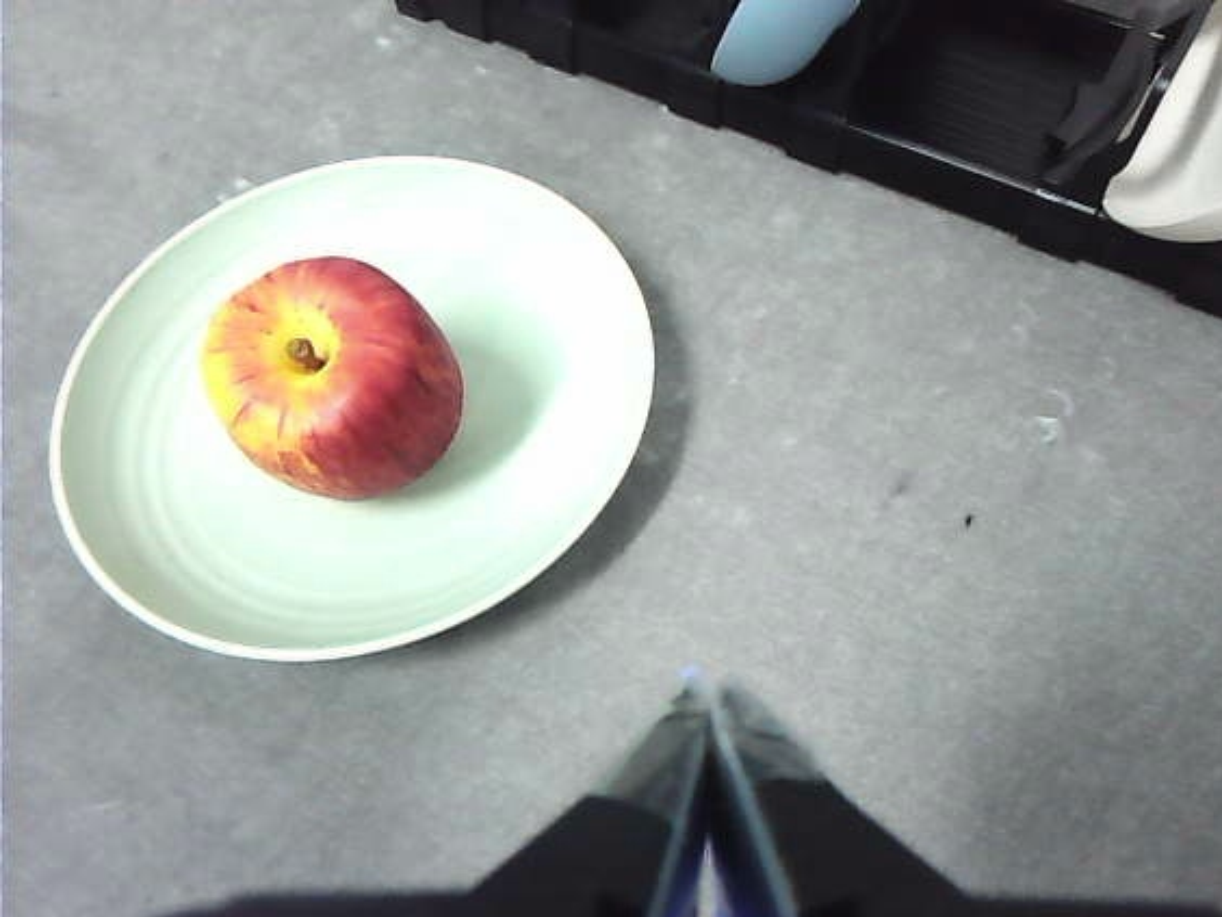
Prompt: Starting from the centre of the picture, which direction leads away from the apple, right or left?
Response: Right

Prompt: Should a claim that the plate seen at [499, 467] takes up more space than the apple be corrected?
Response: No

